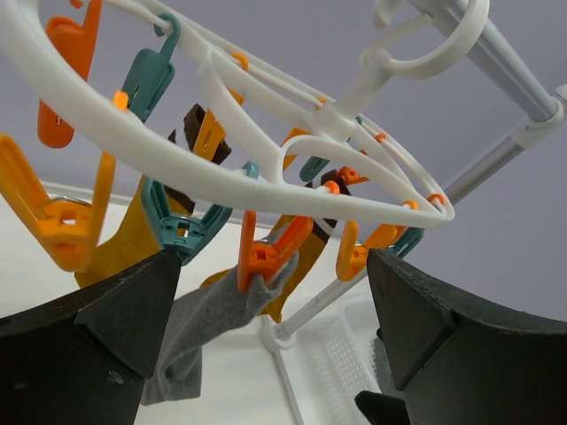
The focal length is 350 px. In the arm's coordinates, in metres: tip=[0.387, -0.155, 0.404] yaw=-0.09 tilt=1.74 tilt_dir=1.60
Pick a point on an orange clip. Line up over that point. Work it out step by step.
Orange clip: at (264, 258)
Spot straight below the gripper: (272, 255)
Error right in the image: about 0.007 m (measured in the arm's xy plane; from this camera angle, the point appears left of the landing spot)
Error up in the image: about 0.017 m
Image right, in the arm's axes = (cos(yaw), sin(yaw)) = (cos(-0.09), sin(-0.09)) = (0.996, -0.090)
Image up, in the arm's axes = (-sin(yaw), cos(yaw)) = (0.090, 0.996)
Move = error right * image right + error up * image up = 0.007 * (0.996, -0.090) + 0.017 * (0.090, 0.996) = (0.009, 0.016) m
Target = tip + move = (0.387, -0.155) + (0.009, 0.016) = (0.396, -0.139) m
Length of the move = sqrt(0.009^2 + 0.016^2) = 0.018 m
Lined up before the move (within 0.02 m)? 0.018 < 0.02, so yes
